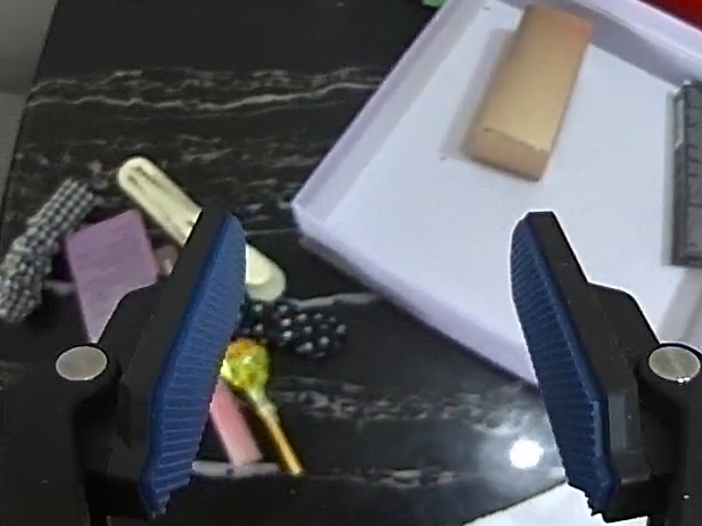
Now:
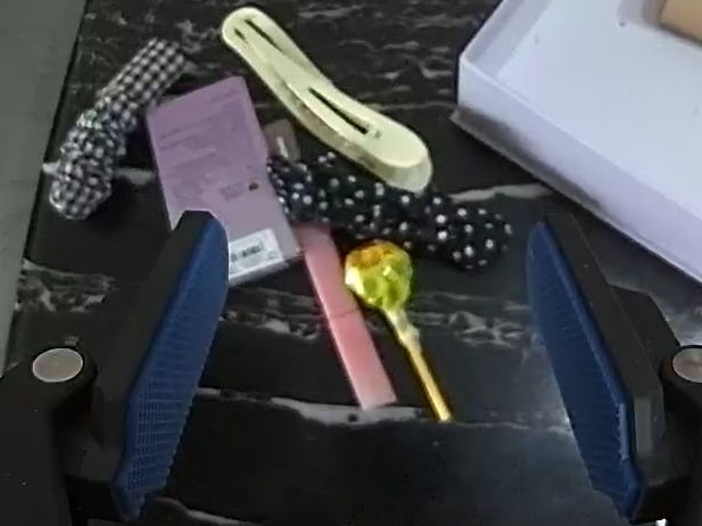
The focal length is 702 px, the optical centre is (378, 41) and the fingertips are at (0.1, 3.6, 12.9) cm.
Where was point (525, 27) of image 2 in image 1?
[359, 166]
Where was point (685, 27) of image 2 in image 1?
[494, 160]
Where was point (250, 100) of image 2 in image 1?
[144, 229]
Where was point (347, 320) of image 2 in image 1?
[221, 396]
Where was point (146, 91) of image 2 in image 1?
[64, 222]
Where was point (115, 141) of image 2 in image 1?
[42, 262]
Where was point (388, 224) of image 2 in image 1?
[247, 325]
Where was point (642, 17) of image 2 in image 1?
[460, 152]
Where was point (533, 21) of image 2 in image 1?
[367, 159]
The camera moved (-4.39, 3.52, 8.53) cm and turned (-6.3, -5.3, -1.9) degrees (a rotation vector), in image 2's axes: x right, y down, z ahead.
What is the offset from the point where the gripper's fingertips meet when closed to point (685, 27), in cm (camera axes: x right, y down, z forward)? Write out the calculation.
In image 1: (494, 160)
Lens distortion: too large to triangulate
Depth by eye ~ 31.3 cm
Right of the camera ~ 14.7 cm
Down from the camera ~ -0.6 cm
Offset = (right, down, depth) - fingertips = (14.7, -0.6, 31.3) - (0.1, 3.6, 12.9) = (14.6, -4.2, 18.4) cm
Between the fingers? no
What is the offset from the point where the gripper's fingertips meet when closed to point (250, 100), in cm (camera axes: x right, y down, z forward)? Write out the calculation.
In image 1: (144, 229)
Lens distortion: too large to triangulate
Depth by eye ~ 31.1 cm
Right of the camera = (x - centre x) * depth / focal length = (250 - 378) * 31.1 / 702 = -5.7 cm
Down from the camera = (y - centre y) * depth / focal length = (100 - 41) * 31.1 / 702 = 2.6 cm
Offset = (right, down, depth) - fingertips = (-5.7, 2.6, 31.1) - (0.1, 3.6, 12.9) = (-5.8, -1.0, 18.2) cm
Between the fingers? no
